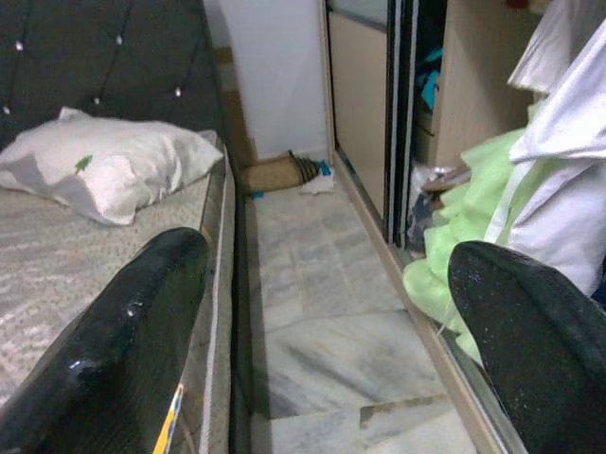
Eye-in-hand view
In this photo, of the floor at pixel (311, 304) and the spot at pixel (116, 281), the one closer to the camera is the spot at pixel (116, 281).
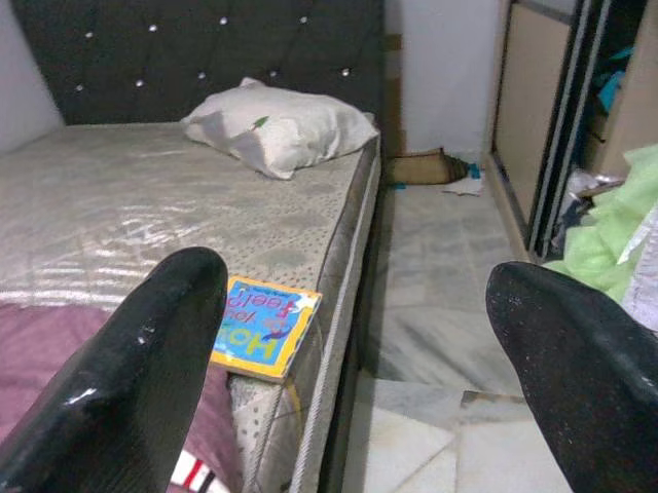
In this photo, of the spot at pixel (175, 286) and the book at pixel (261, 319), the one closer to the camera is the spot at pixel (175, 286).
